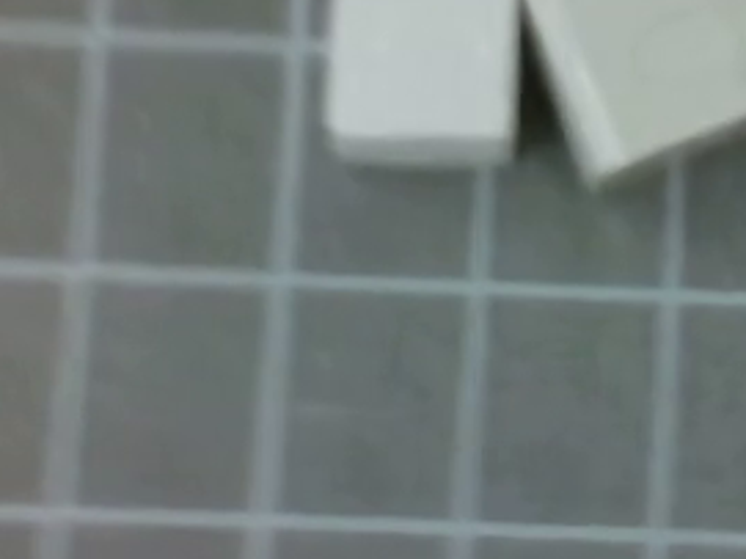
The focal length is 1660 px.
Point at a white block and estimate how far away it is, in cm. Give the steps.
Pixel: (425, 37)
Endpoints: (328, 67), (516, 67)
Apparent size = 516 - 328 = 188 px
Actual size ≈ 3.5 cm
Depth = focal length · actual size / apparent size = 1660 · 3.5 / 188 = 30.9 cm
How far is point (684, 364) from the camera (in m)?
0.34
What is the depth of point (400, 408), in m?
0.34
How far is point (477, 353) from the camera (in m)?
0.34
